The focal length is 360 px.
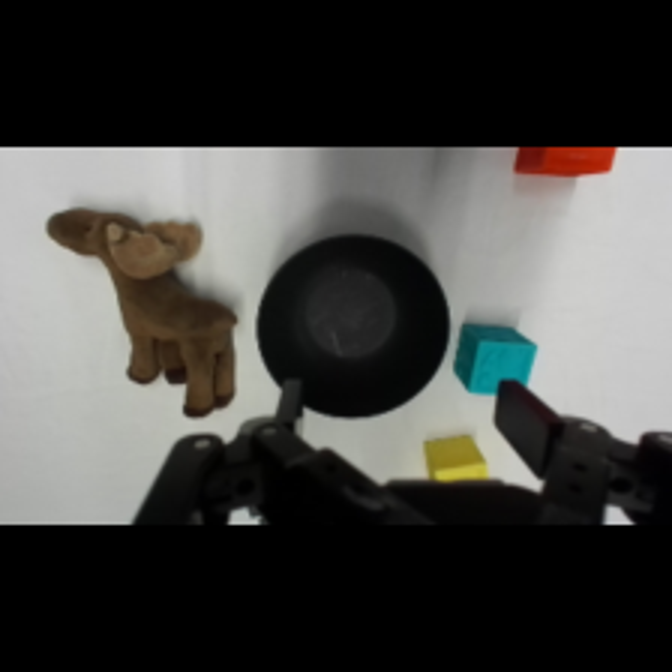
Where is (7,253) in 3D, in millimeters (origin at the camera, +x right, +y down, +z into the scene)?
(-335, -89, 368)

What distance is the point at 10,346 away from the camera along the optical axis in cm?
39.8

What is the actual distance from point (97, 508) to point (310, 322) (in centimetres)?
37.5

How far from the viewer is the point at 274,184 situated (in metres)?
0.345

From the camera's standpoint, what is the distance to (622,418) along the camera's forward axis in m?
0.415

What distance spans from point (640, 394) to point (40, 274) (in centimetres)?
65.9

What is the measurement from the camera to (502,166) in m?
0.337

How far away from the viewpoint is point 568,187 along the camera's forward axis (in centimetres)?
34.1

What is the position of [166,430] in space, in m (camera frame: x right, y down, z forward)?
(-0.202, 0.107, 0.429)

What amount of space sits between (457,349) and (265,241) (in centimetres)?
23.0

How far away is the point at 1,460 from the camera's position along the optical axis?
1.456ft

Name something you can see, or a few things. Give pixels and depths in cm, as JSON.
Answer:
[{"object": "black bowl", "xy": [355, 322], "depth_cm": 38.0}, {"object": "brown toy animal", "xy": [157, 301], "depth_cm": 33.2}]

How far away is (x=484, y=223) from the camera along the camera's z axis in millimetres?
352

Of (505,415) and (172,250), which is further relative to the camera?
(172,250)

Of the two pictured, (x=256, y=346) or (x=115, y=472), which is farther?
(x=115, y=472)

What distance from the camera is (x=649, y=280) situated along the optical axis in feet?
1.203

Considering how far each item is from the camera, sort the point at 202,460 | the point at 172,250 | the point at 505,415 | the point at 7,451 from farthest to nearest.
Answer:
the point at 7,451, the point at 172,250, the point at 505,415, the point at 202,460

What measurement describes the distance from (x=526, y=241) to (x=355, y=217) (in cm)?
17.0
